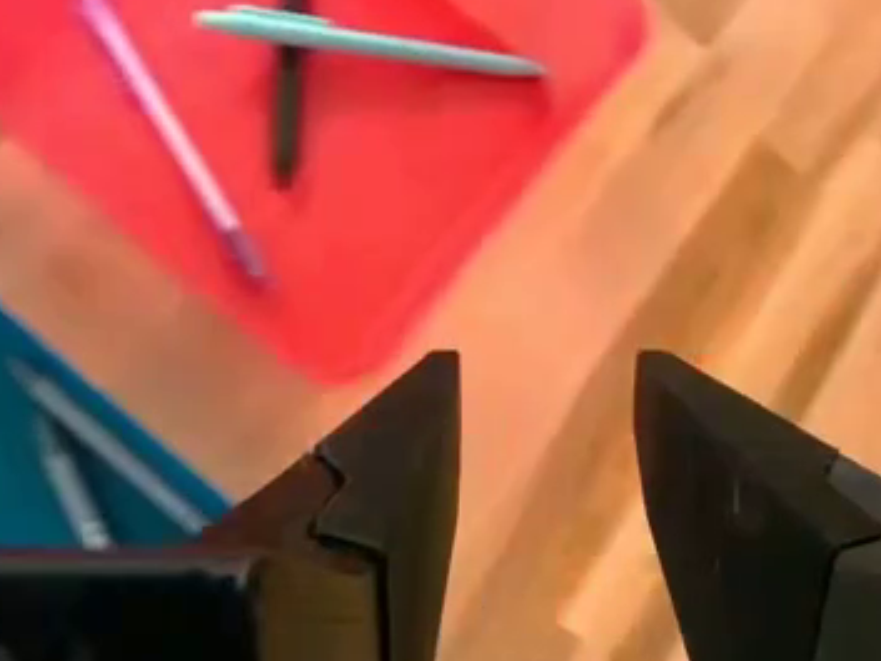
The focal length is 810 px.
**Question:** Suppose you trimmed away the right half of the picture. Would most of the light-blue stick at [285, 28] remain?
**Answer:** Yes

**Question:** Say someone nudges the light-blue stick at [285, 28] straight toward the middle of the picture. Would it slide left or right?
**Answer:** Right

